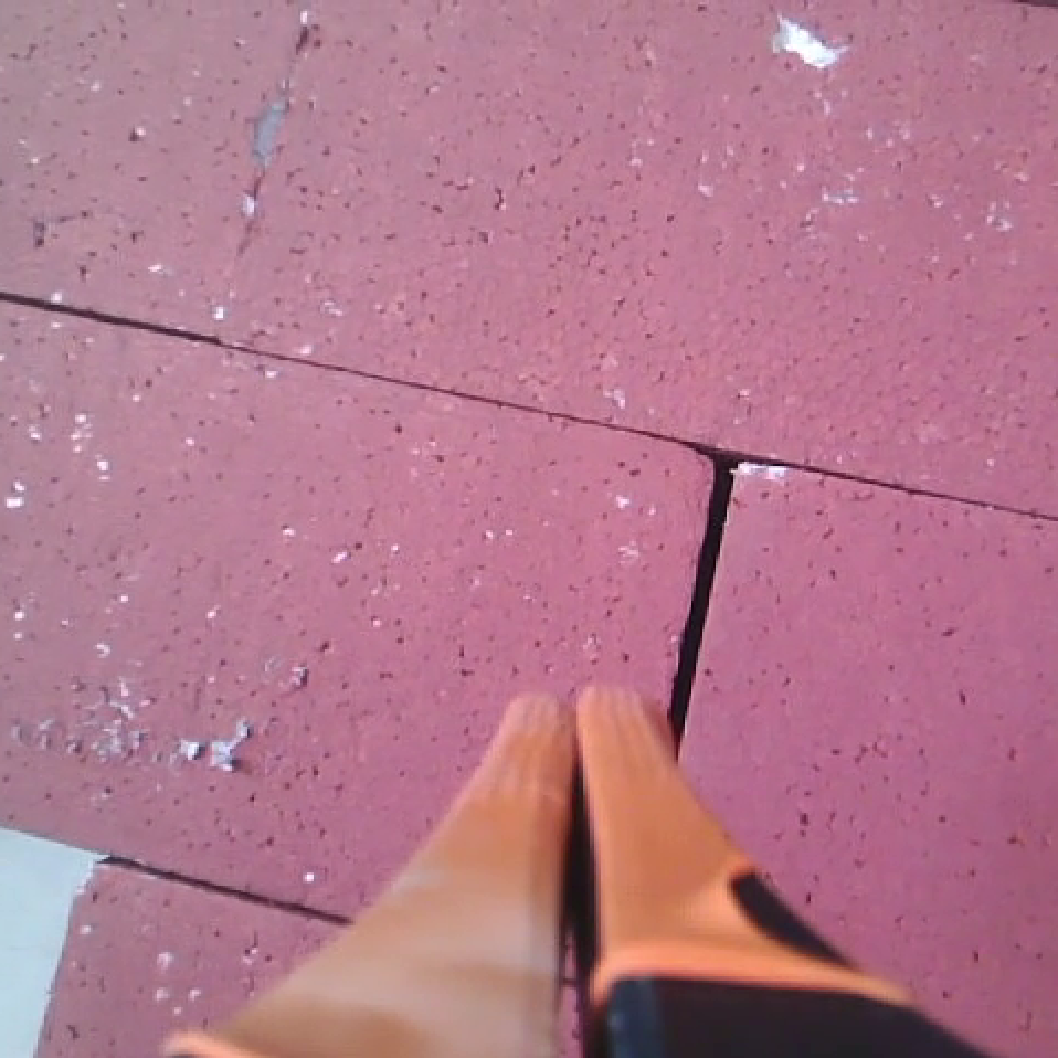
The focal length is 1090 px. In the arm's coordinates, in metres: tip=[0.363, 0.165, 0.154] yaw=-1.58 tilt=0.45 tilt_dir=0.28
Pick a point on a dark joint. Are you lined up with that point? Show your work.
Dark joint: pixel (701, 575)
Where the gripper would land: (647, 667)
Error right in the picture ≈ 0.012 m
Error up in the picture ≈ 0.020 m
Picture right, in the arm's axes = (cos(yaw), sin(yaw)) = (cos(-1.58), sin(-1.58)) = (-0.009, -1.000)
Picture up, in the arm's axes = (-sin(yaw), cos(yaw)) = (1.000, -0.009)
Move = error right × picture right + error up × picture up = 0.012 × (-0.009, -1.000) + 0.020 × (1.000, -0.009) = (0.020, -0.012) m
New position = tip + move = (0.363, 0.165) + (0.020, -0.012) = (0.383, 0.153) m
Length of the move = √(0.020² + (-0.012)²) = 0.023 m
Lined up (within 0.02 m)? 0.023 ≥ 0.02, so no
